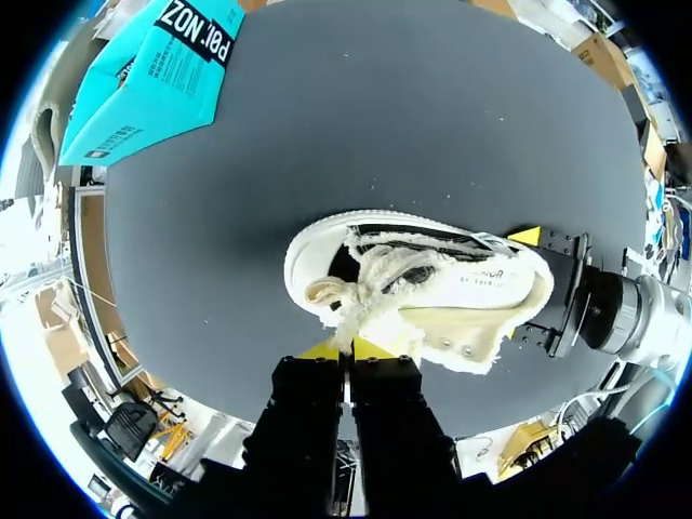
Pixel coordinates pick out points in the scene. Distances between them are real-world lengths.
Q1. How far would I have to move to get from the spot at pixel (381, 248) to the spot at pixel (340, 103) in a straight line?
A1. 0.157 metres

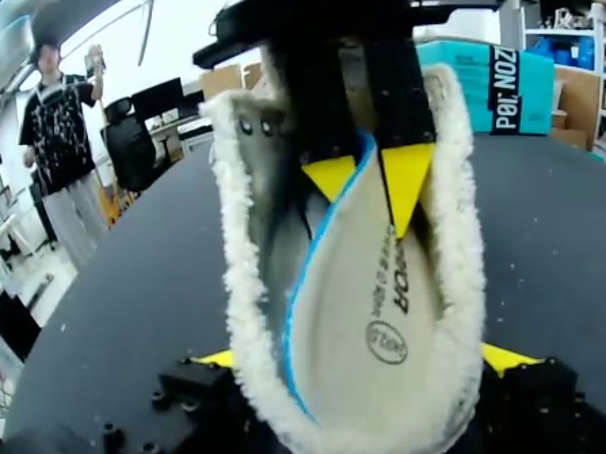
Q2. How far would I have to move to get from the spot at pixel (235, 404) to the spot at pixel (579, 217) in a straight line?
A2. 0.254 metres

